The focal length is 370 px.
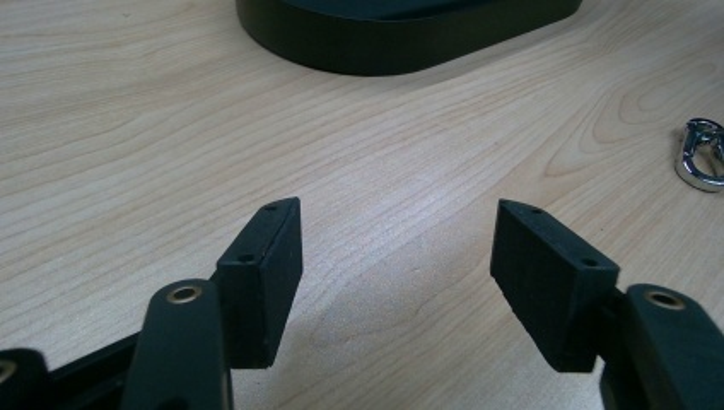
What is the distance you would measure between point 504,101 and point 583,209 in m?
0.07

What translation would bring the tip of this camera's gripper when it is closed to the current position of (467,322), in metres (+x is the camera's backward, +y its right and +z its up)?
(-0.010, 0.026, -0.032)

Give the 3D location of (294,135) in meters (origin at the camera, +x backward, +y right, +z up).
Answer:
(-0.170, -0.031, 0.032)

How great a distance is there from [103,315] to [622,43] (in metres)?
0.34

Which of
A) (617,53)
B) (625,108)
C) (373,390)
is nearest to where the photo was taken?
(373,390)

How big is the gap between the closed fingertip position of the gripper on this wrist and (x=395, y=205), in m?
0.04

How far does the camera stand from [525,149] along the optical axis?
18.1cm

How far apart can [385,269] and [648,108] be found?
19.5cm

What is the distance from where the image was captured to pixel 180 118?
16.9 centimetres

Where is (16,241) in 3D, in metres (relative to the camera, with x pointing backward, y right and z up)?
(-0.124, -0.117, -0.012)

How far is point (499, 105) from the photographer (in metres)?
0.20

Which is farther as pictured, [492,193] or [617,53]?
[617,53]

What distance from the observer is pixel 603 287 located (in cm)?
6.8

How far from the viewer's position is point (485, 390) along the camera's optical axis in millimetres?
111

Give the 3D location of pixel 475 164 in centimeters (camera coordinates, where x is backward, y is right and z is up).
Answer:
(-17.0, 5.2, 1.9)

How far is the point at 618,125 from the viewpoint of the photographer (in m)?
0.20

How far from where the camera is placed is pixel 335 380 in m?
0.11

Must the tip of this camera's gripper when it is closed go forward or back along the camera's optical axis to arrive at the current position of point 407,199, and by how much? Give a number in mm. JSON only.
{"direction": "forward", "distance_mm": 40}

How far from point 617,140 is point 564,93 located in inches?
1.66

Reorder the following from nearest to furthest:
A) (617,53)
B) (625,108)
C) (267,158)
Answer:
(267,158) < (625,108) < (617,53)

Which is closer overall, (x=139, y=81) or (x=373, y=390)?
(x=373, y=390)

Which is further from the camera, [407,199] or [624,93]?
[624,93]

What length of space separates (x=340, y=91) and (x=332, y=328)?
12.4 centimetres

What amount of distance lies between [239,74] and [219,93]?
0.061 feet

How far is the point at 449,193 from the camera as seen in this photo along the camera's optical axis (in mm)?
158

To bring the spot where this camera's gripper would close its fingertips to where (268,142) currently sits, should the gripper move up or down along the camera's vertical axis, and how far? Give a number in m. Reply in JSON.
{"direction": "up", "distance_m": 0.035}

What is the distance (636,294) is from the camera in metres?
0.06
